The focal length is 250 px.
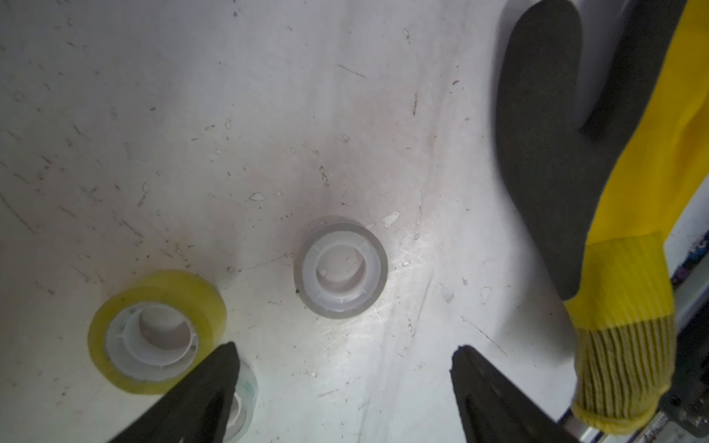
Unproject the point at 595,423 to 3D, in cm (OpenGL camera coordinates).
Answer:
(11.3, -8.9, -11.4)

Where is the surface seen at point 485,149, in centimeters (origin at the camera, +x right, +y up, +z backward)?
(7.2, 3.4, -13.1)

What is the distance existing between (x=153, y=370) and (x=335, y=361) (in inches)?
3.39

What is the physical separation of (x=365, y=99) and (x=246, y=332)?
0.125 meters

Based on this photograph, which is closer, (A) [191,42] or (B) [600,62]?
(A) [191,42]

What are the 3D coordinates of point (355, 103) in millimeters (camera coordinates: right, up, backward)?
(3, 51, -118)

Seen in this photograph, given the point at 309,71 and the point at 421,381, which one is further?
the point at 421,381

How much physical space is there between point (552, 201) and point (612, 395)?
3.42 inches

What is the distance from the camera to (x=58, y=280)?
4.46 inches

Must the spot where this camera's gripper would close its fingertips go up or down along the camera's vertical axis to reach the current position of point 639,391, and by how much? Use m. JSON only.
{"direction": "down", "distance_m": 0.022}

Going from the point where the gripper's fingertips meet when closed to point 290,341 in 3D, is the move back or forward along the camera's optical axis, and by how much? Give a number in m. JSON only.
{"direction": "forward", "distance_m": 0.039}

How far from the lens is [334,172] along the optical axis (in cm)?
12.2

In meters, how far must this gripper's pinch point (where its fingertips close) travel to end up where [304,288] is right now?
0.039

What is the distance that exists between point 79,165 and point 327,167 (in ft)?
0.348

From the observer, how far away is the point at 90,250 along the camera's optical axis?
0.370 ft

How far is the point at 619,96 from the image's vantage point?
0.356 ft

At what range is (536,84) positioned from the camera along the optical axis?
11.2 centimetres

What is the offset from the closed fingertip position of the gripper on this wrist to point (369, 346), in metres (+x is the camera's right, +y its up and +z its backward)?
(0.011, -0.018, -0.047)

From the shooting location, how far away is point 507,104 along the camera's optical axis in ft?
0.395

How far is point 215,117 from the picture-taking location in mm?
110

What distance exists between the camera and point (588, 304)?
0.118 meters

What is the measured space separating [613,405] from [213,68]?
22.7 cm

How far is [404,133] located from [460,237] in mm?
62

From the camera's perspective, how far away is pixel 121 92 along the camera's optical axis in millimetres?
104

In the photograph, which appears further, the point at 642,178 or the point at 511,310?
the point at 511,310
